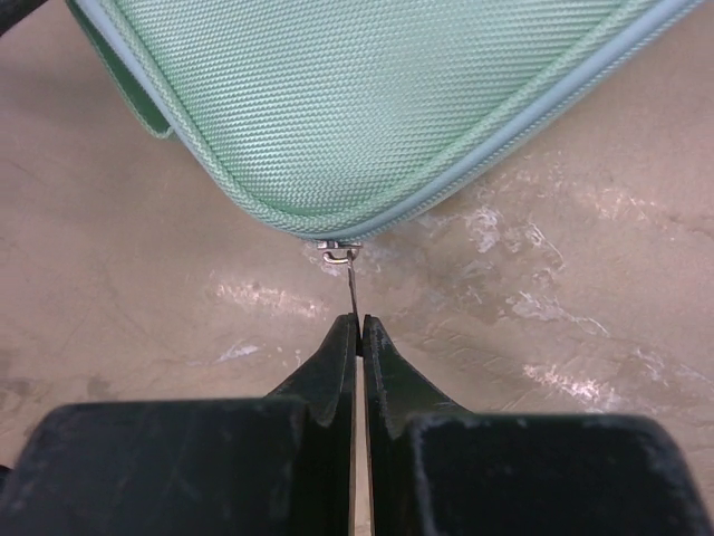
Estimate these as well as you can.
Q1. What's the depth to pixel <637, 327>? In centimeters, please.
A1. 19.8

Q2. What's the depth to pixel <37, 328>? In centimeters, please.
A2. 25.8

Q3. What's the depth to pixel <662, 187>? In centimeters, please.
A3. 19.0

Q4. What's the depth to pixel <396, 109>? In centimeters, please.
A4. 10.8

